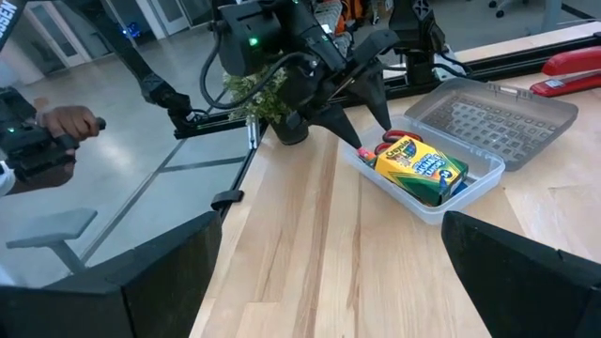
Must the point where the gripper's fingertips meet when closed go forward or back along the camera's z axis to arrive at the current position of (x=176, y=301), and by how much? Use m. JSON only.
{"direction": "back", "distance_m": 0.032}

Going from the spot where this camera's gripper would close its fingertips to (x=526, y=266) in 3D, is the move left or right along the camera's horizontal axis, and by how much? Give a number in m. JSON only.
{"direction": "right", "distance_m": 0.043}

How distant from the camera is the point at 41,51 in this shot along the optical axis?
4.719 metres

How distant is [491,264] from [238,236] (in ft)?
1.393

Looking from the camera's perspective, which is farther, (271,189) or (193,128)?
(193,128)

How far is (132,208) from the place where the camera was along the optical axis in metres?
2.058

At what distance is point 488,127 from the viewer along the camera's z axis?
1.561 ft

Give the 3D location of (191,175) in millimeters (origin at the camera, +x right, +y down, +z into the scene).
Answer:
(-791, 32, 2170)

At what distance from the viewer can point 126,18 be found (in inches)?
206.60

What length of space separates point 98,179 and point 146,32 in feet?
13.150

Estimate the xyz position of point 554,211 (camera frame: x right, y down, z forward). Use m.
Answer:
(0.295, 0.048, 0.350)

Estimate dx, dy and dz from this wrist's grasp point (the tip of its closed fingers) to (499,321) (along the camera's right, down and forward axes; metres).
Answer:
(0.043, 0.022, -0.028)

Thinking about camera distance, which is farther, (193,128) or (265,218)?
(193,128)

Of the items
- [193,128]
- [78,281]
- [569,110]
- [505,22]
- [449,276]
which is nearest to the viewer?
[78,281]

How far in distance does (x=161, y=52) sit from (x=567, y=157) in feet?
19.171

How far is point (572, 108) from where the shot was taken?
16.45 inches

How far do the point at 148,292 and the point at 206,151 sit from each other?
2353 millimetres

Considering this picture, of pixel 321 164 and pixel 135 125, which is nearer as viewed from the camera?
pixel 321 164

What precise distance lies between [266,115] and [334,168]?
6.00 inches

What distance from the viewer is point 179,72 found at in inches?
160.92

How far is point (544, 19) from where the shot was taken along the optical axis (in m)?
2.345

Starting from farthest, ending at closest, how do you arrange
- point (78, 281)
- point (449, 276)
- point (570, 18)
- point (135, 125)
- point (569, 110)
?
point (135, 125) > point (570, 18) > point (569, 110) > point (449, 276) > point (78, 281)

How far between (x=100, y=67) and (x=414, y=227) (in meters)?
6.352

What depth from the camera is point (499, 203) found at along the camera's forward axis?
1.248 feet

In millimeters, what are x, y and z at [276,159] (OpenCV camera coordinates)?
(-50, -23, 609)

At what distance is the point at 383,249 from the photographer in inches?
14.91

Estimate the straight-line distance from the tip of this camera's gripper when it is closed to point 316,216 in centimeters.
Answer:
34.9
